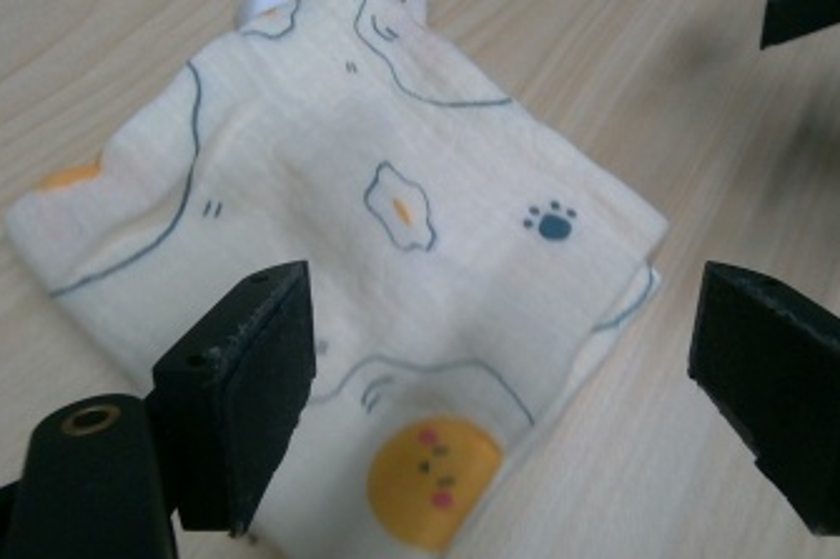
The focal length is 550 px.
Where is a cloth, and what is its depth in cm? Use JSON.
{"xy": [332, 149], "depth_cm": 16.7}
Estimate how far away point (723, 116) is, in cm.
24.0
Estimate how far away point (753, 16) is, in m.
0.277
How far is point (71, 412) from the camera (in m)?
0.064
